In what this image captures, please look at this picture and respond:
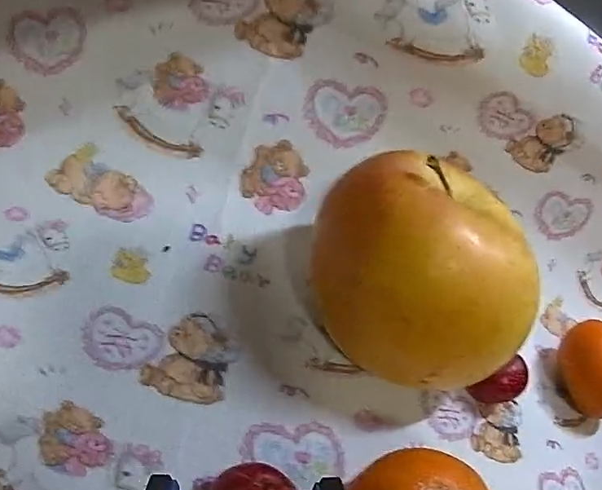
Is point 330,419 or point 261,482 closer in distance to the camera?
point 261,482

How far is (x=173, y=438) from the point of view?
5.70 inches

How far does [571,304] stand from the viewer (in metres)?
0.277

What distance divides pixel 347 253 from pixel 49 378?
0.104 m

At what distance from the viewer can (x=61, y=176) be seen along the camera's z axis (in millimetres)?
205

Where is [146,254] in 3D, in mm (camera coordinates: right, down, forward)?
(-62, 3, 195)

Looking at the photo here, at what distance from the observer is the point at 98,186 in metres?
0.209

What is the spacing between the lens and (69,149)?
207 mm

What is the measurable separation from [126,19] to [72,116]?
0.167 ft

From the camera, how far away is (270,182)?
229 mm

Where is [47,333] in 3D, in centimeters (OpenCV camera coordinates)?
(-8.7, 2.8, 15.5)

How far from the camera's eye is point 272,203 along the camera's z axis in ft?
0.756

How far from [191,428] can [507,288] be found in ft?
0.373

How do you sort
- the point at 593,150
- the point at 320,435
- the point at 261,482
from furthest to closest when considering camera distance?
the point at 593,150 > the point at 320,435 > the point at 261,482

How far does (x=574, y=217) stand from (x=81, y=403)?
0.258 metres

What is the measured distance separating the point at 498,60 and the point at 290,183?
111mm

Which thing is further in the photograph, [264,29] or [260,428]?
[264,29]

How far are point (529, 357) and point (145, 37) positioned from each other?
0.236 m

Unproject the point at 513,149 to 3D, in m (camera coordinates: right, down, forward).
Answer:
(0.104, -0.051, 0.228)

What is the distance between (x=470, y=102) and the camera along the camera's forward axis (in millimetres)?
213

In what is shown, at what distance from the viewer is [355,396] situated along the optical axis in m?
0.182

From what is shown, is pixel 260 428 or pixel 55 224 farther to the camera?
pixel 55 224

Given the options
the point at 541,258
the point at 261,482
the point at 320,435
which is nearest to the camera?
the point at 261,482
